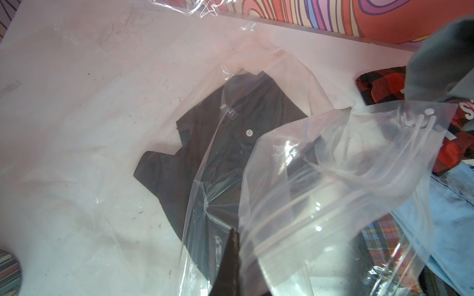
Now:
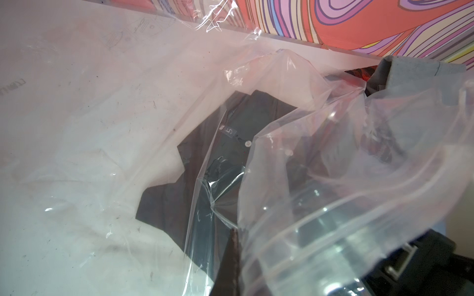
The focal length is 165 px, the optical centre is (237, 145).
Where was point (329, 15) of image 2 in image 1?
[375, 3]
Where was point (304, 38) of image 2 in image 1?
[341, 31]
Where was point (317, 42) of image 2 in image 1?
[357, 35]
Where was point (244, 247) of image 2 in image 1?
on the gripper
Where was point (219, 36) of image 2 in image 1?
[248, 30]
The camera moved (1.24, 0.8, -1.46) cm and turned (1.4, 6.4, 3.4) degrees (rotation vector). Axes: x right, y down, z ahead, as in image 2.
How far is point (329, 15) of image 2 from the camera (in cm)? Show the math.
Same point in image 1: (375, 3)
Lens distortion: small, but non-square pixels can throw off triangulation
Depth by eye ≈ 42.8 cm
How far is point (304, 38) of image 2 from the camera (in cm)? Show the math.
Same point in image 1: (341, 31)
Lens distortion: small, but non-square pixels can throw off triangulation
Depth by eye ≈ 48.1 cm
